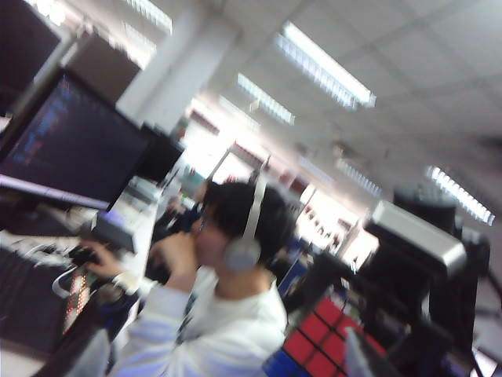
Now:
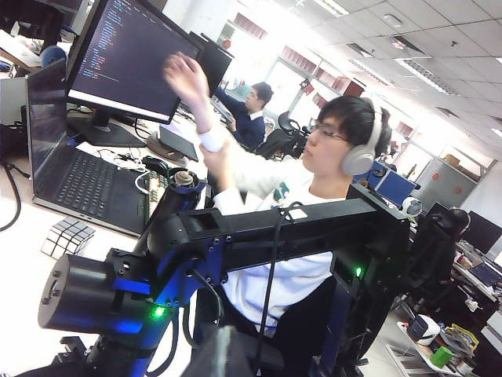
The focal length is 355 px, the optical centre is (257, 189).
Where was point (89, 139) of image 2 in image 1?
[10, 226]
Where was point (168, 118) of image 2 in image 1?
[107, 205]
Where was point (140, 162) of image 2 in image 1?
[67, 255]
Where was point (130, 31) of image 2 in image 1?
[76, 118]
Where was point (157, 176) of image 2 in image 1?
[84, 274]
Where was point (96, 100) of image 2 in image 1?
[25, 185]
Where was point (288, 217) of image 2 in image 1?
moved
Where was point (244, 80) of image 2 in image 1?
[194, 170]
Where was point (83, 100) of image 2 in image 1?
[10, 186]
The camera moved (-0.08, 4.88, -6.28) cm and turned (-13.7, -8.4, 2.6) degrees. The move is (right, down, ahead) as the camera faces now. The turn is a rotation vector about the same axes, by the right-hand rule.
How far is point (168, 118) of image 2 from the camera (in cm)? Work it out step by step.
In image 1: (107, 205)
Lens distortion: small
Corrected for the turn = (107, 205) rotated by (13.7, 8.4, -2.6) degrees = (162, 126)
Disparity in y = 126 − 118 = 8 px, too small to triangulate
Estimated depth ≈ 160.8 cm
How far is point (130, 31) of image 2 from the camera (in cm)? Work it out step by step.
In image 1: (76, 118)
Lens distortion: small
Corrected for the turn = (76, 118) rotated by (13.7, 8.4, -2.6) degrees = (122, 39)
Disparity in x = 122 − 130 = -8 px, too small to triangulate
Estimated depth ≈ 114.6 cm
